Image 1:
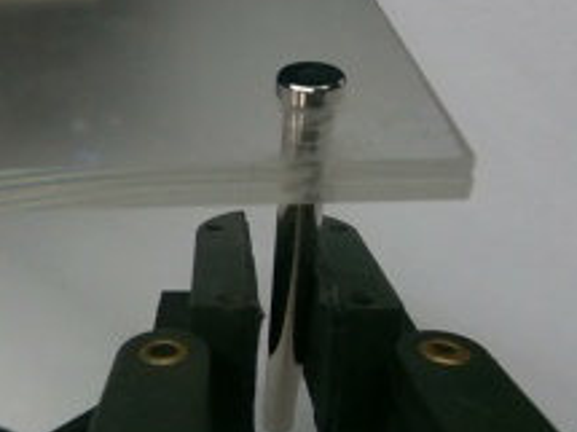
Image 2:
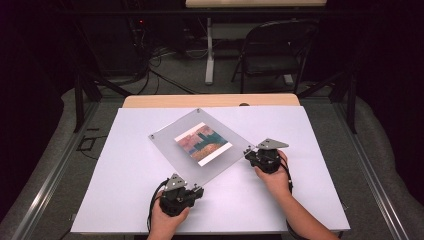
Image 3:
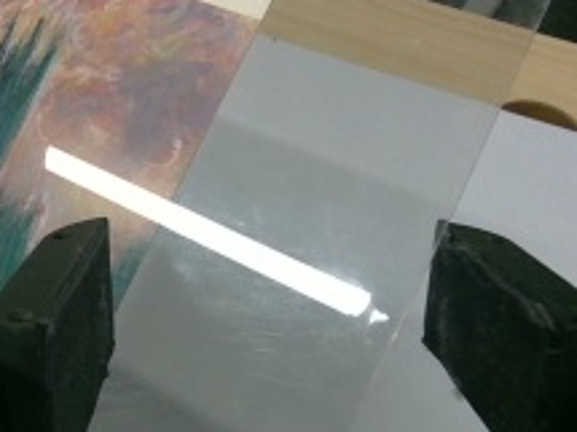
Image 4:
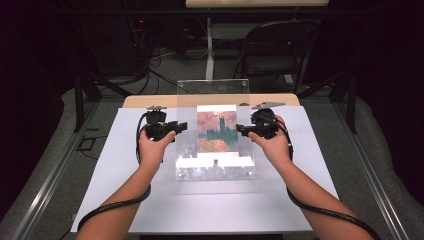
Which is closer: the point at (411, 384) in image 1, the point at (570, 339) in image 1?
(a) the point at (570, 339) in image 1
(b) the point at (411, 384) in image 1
b

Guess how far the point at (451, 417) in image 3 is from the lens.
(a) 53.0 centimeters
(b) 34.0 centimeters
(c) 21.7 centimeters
c

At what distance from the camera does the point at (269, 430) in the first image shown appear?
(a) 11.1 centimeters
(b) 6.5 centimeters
a

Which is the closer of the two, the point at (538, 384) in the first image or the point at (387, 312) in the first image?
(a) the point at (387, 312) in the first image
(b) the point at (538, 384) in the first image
a

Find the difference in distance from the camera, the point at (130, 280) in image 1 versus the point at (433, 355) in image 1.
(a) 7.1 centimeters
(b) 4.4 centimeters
a

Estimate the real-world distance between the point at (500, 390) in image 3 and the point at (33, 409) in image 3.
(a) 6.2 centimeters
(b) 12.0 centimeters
a

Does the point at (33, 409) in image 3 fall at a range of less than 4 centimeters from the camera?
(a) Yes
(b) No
b

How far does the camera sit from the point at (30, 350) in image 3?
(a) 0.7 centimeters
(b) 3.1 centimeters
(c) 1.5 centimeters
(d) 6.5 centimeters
d

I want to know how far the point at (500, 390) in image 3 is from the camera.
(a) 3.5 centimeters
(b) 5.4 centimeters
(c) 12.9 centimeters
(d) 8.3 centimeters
d

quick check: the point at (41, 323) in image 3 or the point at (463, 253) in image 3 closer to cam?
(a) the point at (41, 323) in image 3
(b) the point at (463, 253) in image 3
a

